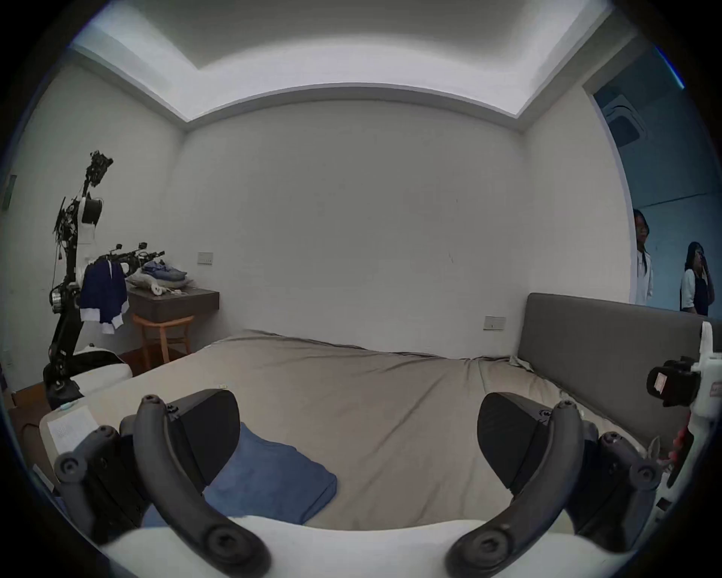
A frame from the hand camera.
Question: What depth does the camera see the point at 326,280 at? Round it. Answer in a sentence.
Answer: Measured from the camera, the point at 326,280 is 134 cm away.

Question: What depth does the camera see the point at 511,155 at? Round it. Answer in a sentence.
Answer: Measured from the camera, the point at 511,155 is 117 cm away.

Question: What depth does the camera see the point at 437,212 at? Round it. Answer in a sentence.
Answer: Measured from the camera, the point at 437,212 is 126 cm away.

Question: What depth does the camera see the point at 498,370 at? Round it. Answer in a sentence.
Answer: Measured from the camera, the point at 498,370 is 108 cm away.

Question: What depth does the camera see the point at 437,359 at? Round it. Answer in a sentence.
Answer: Measured from the camera, the point at 437,359 is 125 cm away.

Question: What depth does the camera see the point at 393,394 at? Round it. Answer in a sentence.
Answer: Measured from the camera, the point at 393,394 is 80 cm away.

